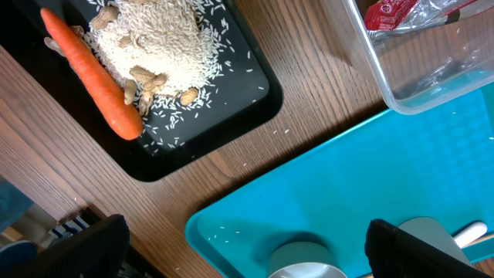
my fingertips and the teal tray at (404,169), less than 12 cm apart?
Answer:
No
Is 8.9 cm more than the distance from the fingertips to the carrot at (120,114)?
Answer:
No
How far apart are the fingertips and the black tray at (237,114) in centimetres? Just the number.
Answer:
19.3
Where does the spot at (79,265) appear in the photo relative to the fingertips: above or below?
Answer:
Below
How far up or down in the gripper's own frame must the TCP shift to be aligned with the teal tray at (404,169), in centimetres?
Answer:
down by 9.8
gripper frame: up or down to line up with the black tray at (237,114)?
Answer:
down
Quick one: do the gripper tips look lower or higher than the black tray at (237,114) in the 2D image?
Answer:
Lower
